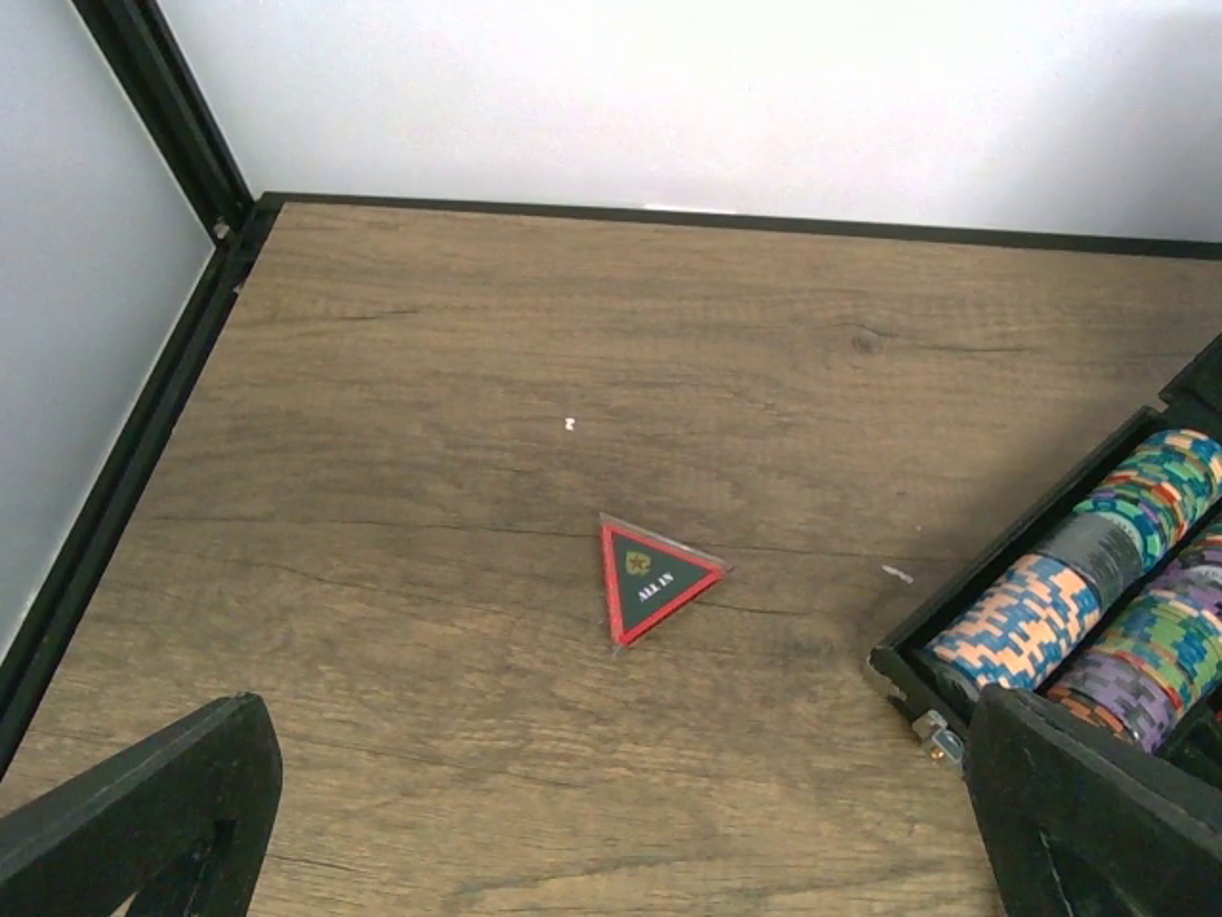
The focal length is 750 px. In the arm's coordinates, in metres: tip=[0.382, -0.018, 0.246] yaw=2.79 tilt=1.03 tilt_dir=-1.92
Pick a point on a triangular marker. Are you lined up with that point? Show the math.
Triangular marker: pixel (655, 574)
Going straight down, the gripper lands at: (622, 891)
Error right in the image: about 0.016 m
Error up in the image: about 0.131 m
Image right, in the arm's axes = (cos(yaw), sin(yaw)) = (cos(2.79), sin(2.79)) = (-0.939, 0.344)
Image up, in the arm's axes = (-sin(yaw), cos(yaw)) = (-0.344, -0.939)
Move = error right * image right + error up * image up = 0.016 * (-0.939, 0.344) + 0.131 * (-0.344, -0.939) = (-0.060, -0.118) m
Goal = tip + move = (0.382, -0.018) + (-0.060, -0.118) = (0.322, -0.136) m
Distance to move = sqrt((-0.060)^2 + (-0.118)^2) = 0.132 m
Lined up (within 0.02 m)? 0.132 >= 0.02, so no
